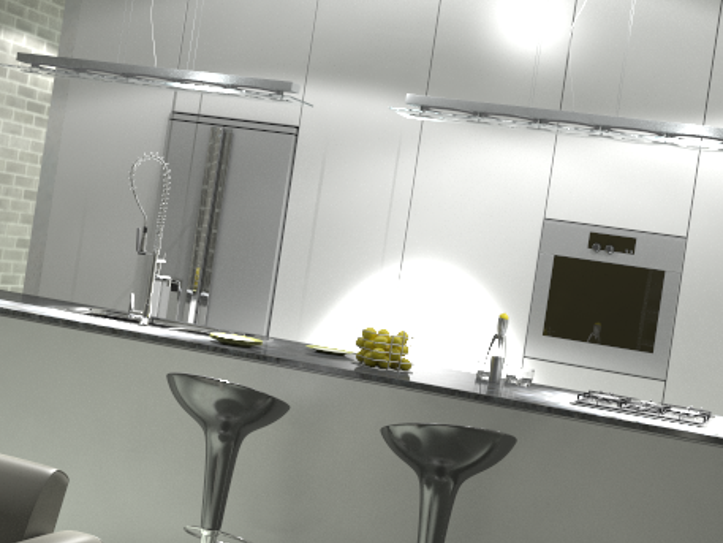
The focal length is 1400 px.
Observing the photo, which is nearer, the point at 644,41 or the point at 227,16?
the point at 644,41

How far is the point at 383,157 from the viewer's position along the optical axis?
7311mm

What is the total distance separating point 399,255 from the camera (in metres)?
7.27

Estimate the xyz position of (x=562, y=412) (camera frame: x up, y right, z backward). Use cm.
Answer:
(-51, 72, -508)

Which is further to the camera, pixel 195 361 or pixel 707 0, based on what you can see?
pixel 707 0

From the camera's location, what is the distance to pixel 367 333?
18.4 feet

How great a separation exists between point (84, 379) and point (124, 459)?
37 centimetres

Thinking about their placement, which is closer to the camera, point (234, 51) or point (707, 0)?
point (707, 0)

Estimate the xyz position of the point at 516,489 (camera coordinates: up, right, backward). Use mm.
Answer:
(-791, 561, -5128)

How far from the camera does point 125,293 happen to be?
305 inches

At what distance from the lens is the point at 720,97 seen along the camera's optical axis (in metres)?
6.80

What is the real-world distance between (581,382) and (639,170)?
108 centimetres

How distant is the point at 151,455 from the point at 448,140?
8.21ft

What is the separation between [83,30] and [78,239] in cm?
118

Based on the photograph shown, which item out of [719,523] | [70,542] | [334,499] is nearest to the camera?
[70,542]

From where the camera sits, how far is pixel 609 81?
22.8ft

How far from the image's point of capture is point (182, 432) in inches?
218

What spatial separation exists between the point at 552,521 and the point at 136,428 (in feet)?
5.55

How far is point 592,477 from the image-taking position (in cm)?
505

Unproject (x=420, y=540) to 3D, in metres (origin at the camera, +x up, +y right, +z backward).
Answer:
(-0.90, 0.19, -4.73)

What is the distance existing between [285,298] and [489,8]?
72.7 inches

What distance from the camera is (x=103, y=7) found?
309 inches

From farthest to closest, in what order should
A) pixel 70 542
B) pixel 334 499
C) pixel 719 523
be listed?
pixel 334 499 > pixel 719 523 > pixel 70 542
